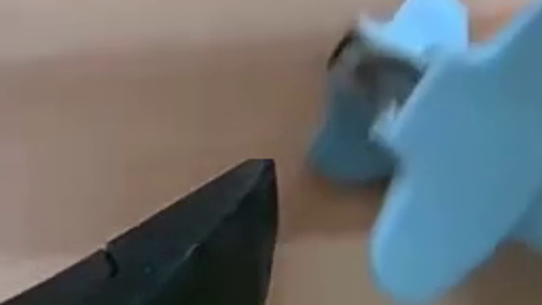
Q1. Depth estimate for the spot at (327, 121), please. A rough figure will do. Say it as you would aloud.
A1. Twelve centimetres

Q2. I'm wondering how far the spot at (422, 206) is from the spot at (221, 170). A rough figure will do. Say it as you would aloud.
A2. Four centimetres

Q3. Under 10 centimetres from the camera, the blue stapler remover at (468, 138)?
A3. Yes

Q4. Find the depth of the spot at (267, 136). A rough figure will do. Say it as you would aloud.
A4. Twelve centimetres

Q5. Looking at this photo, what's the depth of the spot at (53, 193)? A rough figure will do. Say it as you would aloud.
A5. Thirteen centimetres

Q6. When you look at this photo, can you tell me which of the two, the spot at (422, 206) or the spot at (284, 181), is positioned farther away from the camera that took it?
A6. The spot at (284, 181)

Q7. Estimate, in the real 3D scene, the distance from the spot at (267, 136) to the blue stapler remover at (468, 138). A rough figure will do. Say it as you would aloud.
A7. Four centimetres

